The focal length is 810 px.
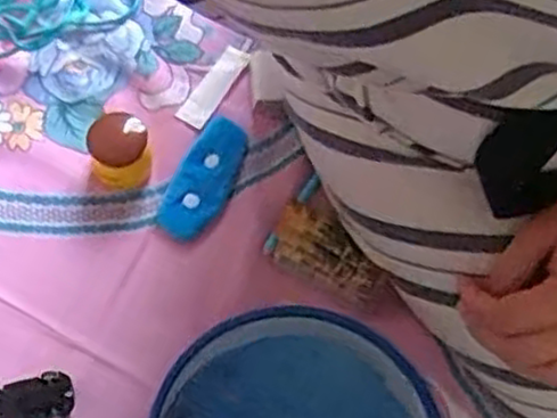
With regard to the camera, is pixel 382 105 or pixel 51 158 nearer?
pixel 382 105

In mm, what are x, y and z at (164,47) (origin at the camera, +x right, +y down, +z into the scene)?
(-96, -137, 675)

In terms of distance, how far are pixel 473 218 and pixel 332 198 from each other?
0.425 feet

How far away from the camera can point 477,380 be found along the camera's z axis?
0.565 meters

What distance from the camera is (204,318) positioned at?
1.871 ft

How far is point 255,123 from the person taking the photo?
642 mm

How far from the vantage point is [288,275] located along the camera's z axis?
0.601 metres

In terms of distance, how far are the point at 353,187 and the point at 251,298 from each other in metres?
0.109

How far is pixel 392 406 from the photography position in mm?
554

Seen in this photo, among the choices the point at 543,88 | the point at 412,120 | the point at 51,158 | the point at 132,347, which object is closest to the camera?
the point at 543,88

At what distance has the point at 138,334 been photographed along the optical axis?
57.4 cm

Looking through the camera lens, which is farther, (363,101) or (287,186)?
(287,186)

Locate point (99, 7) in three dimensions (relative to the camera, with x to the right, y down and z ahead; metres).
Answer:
(-0.155, -0.175, 0.685)

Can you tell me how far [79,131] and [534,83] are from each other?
0.381 m

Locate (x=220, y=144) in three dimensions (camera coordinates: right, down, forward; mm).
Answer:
(-46, -51, 630)

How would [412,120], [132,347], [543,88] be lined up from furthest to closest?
[132,347] > [412,120] > [543,88]

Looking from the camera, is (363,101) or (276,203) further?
(276,203)

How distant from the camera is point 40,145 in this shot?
63.3 centimetres

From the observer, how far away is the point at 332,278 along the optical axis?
0.588 metres

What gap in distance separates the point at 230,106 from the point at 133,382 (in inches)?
9.07

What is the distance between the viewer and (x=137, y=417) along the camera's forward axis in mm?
543

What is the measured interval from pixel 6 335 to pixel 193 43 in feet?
0.932

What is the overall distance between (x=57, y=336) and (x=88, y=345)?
24 mm
